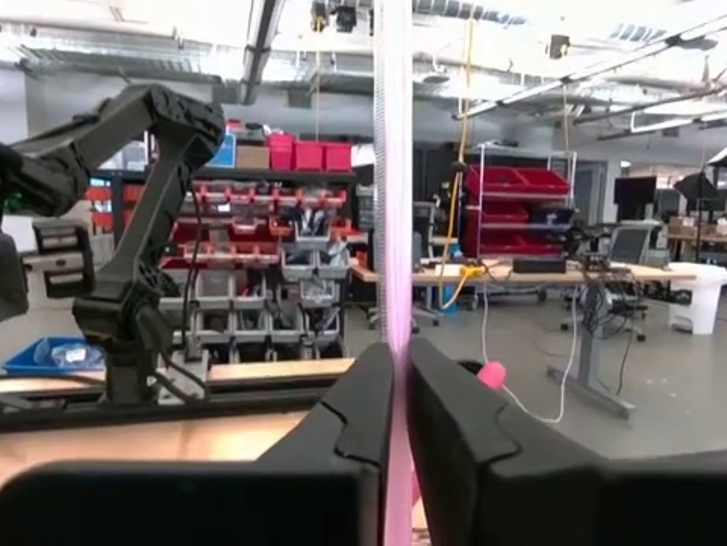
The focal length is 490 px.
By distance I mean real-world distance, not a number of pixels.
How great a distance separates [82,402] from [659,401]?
305.3 centimetres

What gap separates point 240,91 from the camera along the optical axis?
492.0 centimetres

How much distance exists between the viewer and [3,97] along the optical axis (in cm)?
459.1

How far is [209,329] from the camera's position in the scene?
7.038 ft

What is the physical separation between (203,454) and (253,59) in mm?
4521

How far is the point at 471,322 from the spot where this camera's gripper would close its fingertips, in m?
4.331

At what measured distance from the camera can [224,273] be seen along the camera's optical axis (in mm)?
2131

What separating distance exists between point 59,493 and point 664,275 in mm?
3006

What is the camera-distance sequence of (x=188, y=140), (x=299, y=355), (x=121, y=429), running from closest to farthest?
(x=121, y=429) < (x=188, y=140) < (x=299, y=355)

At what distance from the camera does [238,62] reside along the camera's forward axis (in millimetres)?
4677

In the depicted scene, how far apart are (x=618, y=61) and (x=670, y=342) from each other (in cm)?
257.8

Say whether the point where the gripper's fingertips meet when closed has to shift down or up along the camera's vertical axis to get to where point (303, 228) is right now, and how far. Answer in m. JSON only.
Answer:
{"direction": "up", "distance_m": 0.216}

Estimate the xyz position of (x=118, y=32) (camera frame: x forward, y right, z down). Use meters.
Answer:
(4.188, -2.143, -2.098)

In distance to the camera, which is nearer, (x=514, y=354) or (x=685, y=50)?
(x=514, y=354)

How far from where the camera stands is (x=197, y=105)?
0.605 meters

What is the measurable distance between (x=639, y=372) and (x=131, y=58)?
5080 millimetres

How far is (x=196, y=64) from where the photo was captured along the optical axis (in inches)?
182.58

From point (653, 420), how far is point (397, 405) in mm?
2954

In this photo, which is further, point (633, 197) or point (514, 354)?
point (633, 197)

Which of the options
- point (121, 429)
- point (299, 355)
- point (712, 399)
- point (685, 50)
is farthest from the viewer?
point (685, 50)

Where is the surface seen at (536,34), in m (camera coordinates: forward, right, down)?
(4.362, 1.517, -2.096)

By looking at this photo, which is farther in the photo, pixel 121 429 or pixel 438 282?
pixel 438 282

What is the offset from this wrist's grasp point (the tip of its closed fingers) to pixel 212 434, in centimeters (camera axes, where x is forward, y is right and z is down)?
(41.2, -17.0, 15.5)

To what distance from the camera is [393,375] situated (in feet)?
0.294

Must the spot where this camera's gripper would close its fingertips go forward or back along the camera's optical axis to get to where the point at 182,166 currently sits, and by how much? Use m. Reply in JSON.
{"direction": "forward", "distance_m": 0.478}

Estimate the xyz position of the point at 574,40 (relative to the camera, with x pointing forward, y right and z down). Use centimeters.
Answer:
(448.5, 189.8, -209.7)

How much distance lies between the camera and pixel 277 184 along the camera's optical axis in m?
2.163
